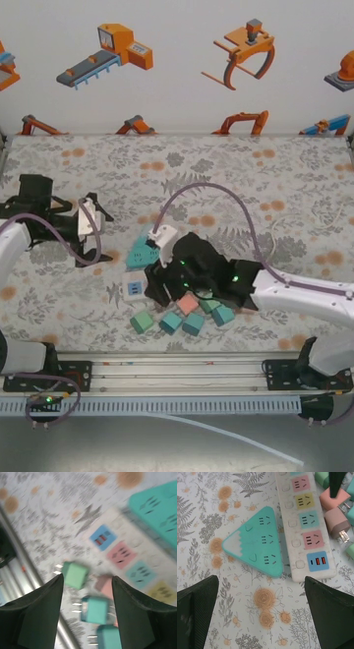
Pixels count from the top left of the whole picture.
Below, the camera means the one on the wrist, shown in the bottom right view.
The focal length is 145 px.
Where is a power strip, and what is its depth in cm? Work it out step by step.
Position in the image: (290, 527)
Edge pixels: (284, 528), (324, 521)
Span in pixels = √((324 - 284)² + (528 - 521)²) = 41 px
True span ≈ 7.7 cm
Depth = focal length × true span / span in pixels = 145 × 7.7 / 41 = 27.2 cm
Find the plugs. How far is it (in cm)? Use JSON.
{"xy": [337, 521], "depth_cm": 25.4}
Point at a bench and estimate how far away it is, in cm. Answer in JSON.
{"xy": [180, 509], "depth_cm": 41.5}
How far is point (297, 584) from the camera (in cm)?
29.0
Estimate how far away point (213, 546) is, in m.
0.36
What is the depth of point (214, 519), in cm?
37.5
